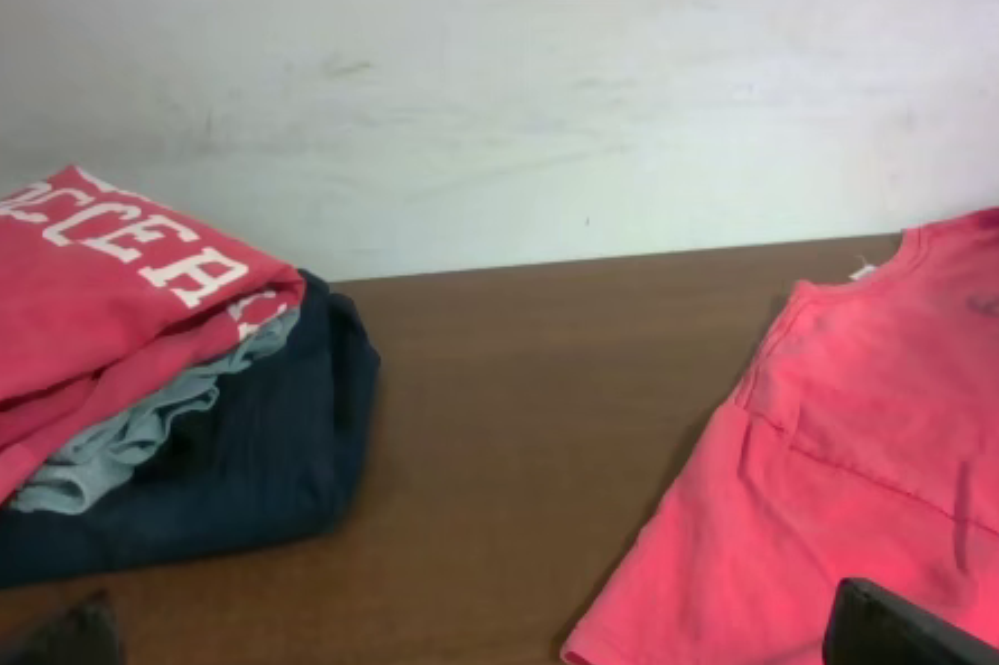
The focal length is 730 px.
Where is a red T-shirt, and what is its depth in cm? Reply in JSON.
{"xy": [941, 453], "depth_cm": 37.7}
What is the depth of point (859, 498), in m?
0.352
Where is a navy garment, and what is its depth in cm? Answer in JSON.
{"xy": [245, 484], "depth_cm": 33.6}
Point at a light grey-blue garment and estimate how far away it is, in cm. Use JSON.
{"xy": [90, 464], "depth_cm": 31.7}
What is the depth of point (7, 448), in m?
0.291
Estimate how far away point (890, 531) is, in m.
0.332
